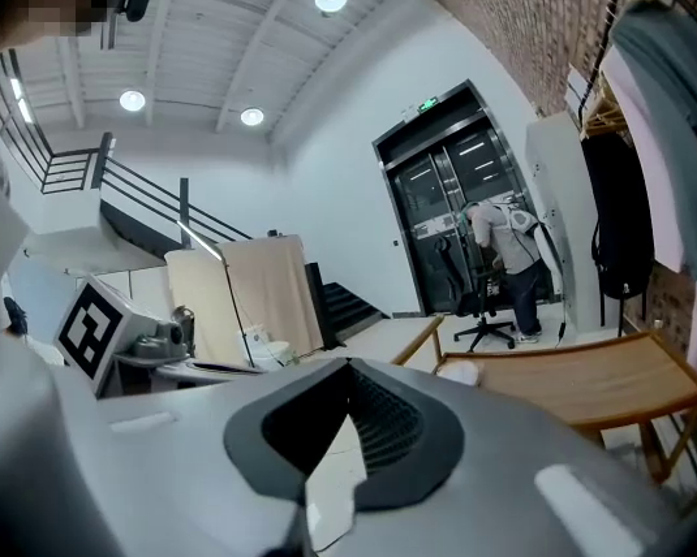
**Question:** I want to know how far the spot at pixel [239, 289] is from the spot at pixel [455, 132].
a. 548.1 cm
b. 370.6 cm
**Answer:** b

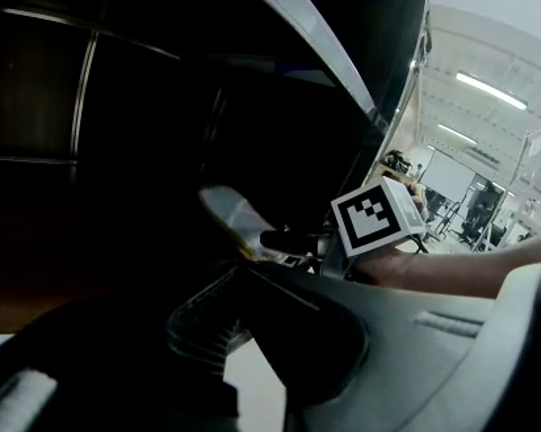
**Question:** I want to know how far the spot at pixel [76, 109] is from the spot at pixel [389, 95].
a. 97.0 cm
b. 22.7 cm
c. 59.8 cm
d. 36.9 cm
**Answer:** c

